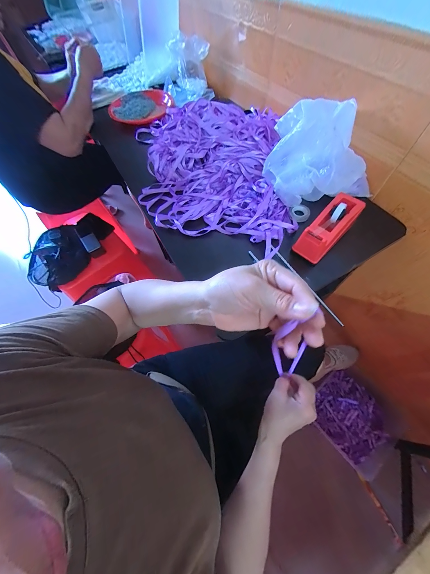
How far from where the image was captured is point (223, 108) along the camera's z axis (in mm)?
600

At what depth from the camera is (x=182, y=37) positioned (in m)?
0.77

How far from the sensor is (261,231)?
46.6 centimetres

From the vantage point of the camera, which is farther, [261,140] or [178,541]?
[261,140]

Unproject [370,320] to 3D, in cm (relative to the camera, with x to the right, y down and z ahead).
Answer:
(56.2, 12.2, 77.5)

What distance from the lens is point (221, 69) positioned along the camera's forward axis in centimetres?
90.0

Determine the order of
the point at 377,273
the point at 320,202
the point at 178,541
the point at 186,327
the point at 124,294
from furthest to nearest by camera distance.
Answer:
the point at 186,327 > the point at 377,273 > the point at 320,202 > the point at 124,294 > the point at 178,541

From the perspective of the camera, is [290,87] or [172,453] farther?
[290,87]

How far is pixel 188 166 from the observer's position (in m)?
0.58

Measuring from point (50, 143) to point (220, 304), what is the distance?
3.178 ft

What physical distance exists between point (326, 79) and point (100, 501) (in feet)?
2.75

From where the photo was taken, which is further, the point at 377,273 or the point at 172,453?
the point at 377,273

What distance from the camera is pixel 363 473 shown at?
2.626 feet

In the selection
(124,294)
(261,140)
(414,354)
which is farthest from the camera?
(414,354)

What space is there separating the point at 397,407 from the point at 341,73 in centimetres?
108.5

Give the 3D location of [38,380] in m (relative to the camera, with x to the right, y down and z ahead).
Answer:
(-0.167, 0.088, 0.203)

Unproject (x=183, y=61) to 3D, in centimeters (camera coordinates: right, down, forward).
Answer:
(-12.4, -88.6, 84.2)

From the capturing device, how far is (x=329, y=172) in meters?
0.42

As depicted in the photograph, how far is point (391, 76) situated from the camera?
414 millimetres

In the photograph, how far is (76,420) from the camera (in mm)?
205

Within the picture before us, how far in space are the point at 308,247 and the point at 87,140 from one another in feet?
3.12

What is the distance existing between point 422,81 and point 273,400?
2.062 ft

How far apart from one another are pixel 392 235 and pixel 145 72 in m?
1.17
